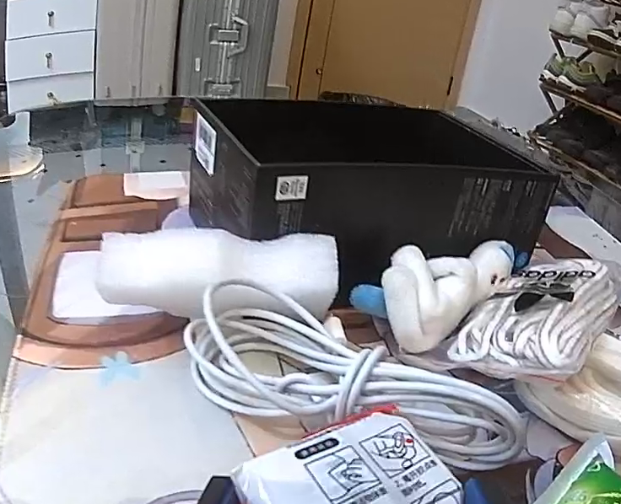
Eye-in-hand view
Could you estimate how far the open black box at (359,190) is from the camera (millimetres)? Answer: 220 mm.
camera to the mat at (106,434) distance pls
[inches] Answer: Close to 6.5 in.
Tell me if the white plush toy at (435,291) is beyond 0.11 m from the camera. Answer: Yes
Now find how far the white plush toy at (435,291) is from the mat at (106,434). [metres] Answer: approx 0.145 m
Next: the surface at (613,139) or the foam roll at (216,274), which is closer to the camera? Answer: The foam roll at (216,274), it seems.
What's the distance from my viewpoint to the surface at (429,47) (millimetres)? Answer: The camera is 2562 mm from the surface at (429,47).
